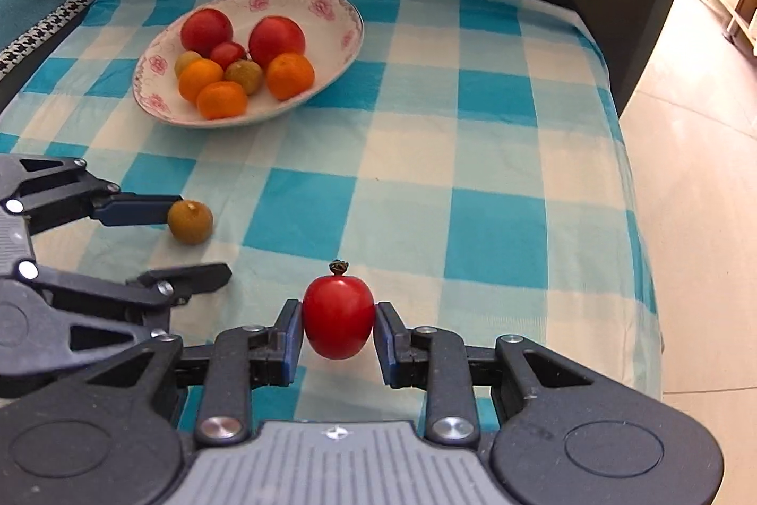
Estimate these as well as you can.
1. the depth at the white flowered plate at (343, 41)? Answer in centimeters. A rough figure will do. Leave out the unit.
28
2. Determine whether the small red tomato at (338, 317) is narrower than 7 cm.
yes
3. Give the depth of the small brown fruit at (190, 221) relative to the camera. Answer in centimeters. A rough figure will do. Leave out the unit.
21
